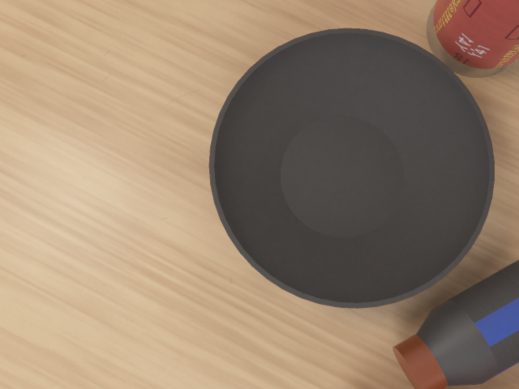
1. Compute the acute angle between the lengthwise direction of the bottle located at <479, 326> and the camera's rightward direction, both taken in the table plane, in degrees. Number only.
29
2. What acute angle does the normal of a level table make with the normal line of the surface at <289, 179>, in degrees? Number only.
0
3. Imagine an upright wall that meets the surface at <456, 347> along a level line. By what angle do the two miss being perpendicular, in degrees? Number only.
28
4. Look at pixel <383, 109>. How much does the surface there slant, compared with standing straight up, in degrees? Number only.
53
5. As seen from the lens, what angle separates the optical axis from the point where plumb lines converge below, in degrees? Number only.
8
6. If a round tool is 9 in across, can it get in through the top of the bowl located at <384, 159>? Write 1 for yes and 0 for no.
0
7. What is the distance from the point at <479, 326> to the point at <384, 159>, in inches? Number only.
4
